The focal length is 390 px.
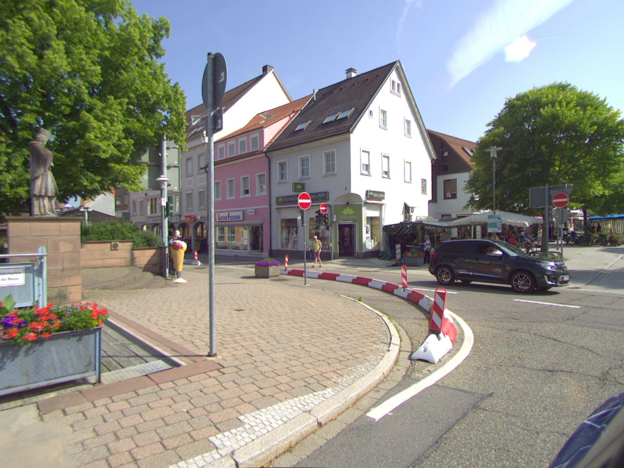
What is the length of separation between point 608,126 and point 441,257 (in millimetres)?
13342

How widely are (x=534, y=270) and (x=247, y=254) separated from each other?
22.3m

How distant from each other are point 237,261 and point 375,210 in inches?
387

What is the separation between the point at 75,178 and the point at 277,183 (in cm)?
1645

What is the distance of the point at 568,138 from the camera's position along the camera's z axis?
2215 centimetres

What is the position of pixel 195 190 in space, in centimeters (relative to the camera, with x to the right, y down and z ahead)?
(-1128, -402, 3661)

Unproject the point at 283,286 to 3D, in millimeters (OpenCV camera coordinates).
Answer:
(-953, 1654, 12762)

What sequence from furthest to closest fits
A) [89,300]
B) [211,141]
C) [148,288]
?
1. [148,288]
2. [89,300]
3. [211,141]

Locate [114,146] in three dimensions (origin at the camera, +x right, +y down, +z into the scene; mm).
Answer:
(-7862, -3333, 14851)

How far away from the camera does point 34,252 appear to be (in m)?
6.64

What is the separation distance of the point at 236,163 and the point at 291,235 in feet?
27.1

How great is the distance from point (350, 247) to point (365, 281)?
14898 millimetres

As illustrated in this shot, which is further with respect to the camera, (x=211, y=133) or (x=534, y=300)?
(x=534, y=300)

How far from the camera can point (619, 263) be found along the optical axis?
825 inches

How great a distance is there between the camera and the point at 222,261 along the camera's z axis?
2612cm

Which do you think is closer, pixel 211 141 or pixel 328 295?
pixel 211 141

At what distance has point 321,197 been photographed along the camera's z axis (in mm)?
25109

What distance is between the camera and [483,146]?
22.7 meters

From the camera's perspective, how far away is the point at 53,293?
6938 millimetres

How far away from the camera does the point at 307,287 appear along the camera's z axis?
12.6 metres

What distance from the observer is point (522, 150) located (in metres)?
21.6

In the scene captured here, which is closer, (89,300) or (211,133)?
(211,133)

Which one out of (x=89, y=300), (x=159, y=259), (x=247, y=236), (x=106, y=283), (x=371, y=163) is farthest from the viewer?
(x=247, y=236)
